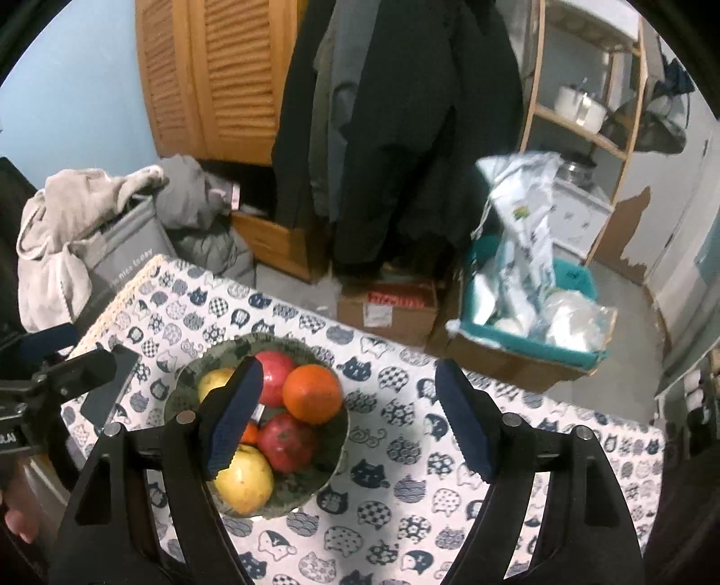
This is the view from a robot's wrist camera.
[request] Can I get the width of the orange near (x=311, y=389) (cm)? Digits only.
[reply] 6.3
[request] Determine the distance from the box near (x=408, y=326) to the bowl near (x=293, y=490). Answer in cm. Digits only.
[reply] 54.7
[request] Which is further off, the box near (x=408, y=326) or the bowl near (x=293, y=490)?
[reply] box
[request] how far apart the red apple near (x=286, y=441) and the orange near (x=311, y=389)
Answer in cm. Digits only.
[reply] 6.6
